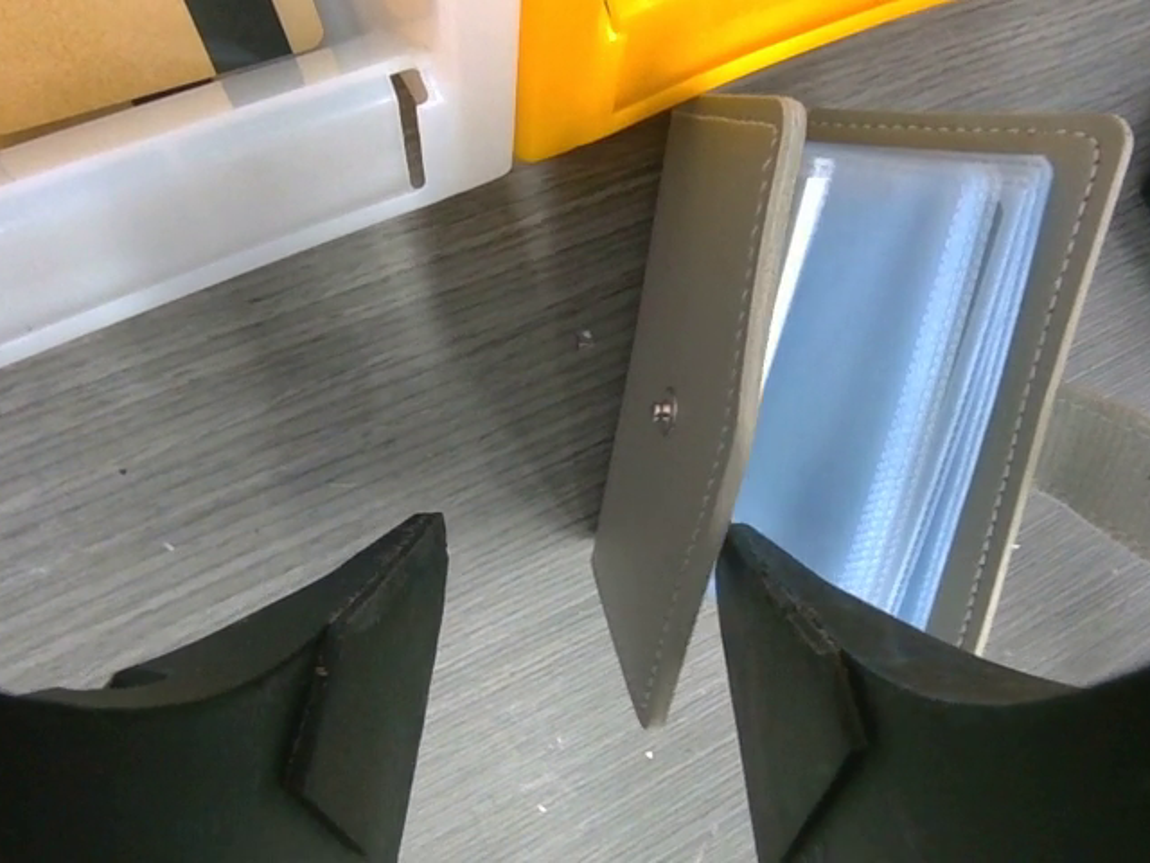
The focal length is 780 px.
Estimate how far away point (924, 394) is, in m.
0.133
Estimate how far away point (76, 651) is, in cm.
15.3
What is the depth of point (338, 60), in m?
0.103
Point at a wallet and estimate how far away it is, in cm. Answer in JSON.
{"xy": [874, 243], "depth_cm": 13.5}
